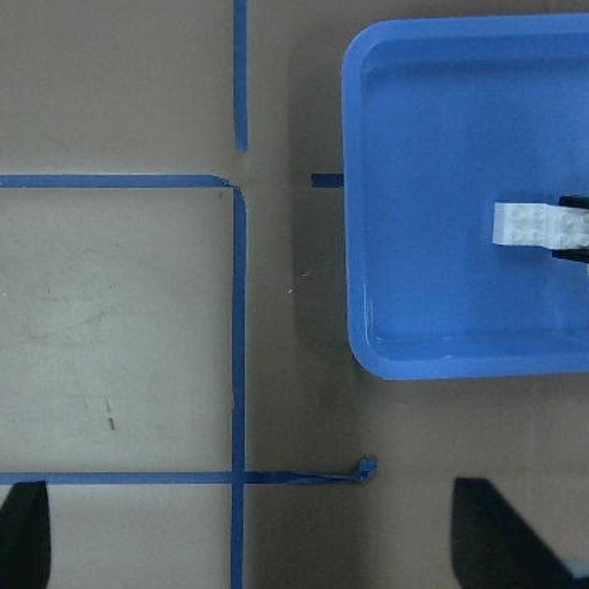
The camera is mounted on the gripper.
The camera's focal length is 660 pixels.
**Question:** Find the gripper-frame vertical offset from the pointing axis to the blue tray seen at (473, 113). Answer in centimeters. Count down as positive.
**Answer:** -12

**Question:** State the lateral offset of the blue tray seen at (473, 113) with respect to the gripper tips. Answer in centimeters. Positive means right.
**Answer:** +20

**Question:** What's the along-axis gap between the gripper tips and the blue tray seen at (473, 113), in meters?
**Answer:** 0.37

